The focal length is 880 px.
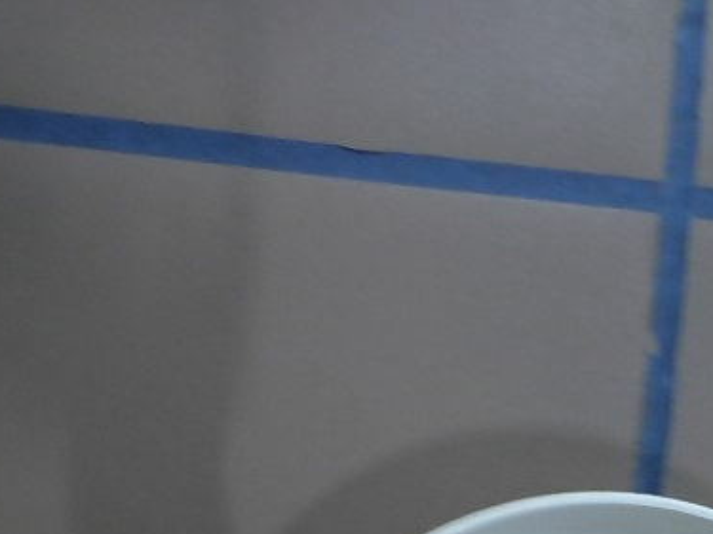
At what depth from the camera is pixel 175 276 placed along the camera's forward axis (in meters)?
0.254

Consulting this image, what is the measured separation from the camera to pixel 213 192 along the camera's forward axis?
258mm

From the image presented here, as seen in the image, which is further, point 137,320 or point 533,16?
point 533,16

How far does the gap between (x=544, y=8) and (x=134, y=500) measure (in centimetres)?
19.0

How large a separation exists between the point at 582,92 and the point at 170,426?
0.158 m

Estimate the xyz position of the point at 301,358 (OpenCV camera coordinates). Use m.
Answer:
(-0.016, 0.027, 0.256)

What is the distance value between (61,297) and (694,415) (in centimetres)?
19.0

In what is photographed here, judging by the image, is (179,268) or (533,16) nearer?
(179,268)

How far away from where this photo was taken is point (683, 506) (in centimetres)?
23.7

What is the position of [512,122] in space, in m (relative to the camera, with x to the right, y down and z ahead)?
(0.046, -0.043, 0.271)

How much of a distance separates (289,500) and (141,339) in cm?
6.3

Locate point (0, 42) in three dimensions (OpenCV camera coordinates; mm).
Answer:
(-103, -65, 256)

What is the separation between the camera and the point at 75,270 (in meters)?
0.251

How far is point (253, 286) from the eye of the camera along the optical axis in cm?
25.6

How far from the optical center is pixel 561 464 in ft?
0.857

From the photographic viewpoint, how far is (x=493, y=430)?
0.260 meters

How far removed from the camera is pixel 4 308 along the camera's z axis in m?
0.247

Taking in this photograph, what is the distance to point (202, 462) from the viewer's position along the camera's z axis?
0.249 m

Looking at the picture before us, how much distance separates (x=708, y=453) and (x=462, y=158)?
11.4 centimetres

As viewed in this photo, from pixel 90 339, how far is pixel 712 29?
0.210m
